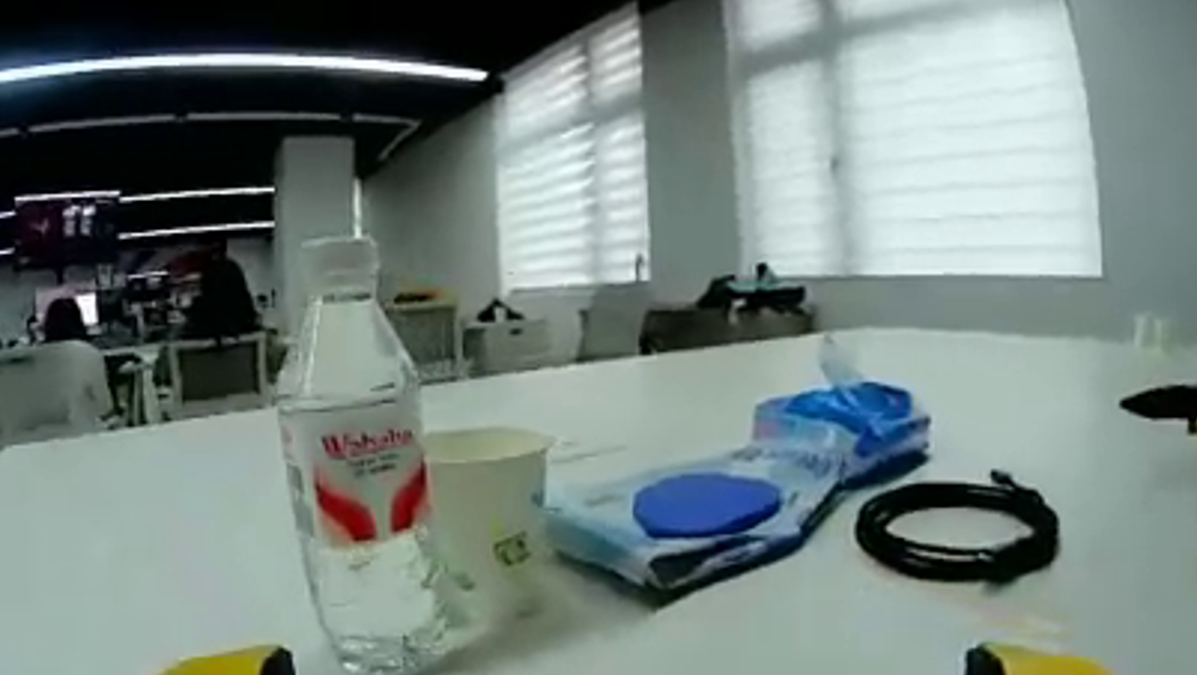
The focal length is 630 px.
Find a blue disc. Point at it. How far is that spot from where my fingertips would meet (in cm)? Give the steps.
Where the fingertips would meet: at (630, 606), depth ~ 12.4 cm
Blue disc: at (699, 503), depth ~ 40.1 cm
Ahead = object depth - fingertip depth = 40.1 - 12.4 = 27.7 cm
Right of the fingertips ~ 3.9 cm
Down from the fingertips ~ 4.0 cm
Straight-line distance = sqrt(ahead**2 + right**2 + down**2) = sqrt(27.7**2 + 3.9**2 + 4.0**2) = 28.3 cm
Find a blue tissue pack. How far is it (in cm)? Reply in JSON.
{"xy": [846, 434], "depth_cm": 48.5}
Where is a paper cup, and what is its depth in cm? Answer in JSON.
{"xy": [488, 470], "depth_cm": 26.4}
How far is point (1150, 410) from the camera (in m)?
0.432
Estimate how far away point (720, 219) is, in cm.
302.1
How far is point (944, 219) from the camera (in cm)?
223.1
